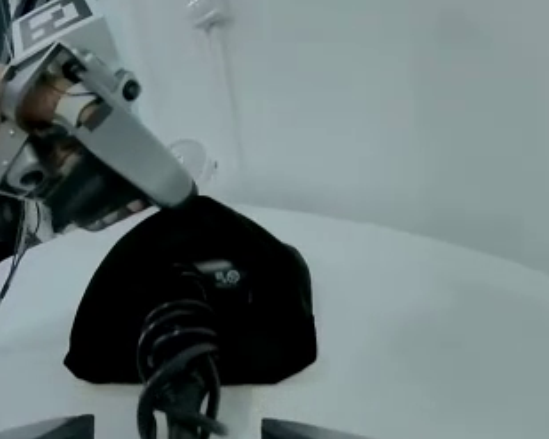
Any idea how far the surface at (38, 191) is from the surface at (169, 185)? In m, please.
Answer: 0.119 metres
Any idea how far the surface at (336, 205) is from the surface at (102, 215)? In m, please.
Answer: 0.519 metres
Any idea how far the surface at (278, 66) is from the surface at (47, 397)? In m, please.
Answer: 0.702 metres
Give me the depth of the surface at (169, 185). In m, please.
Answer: 0.152 metres
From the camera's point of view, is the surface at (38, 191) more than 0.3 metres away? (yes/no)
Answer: no
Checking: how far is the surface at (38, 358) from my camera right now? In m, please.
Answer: 0.180 metres
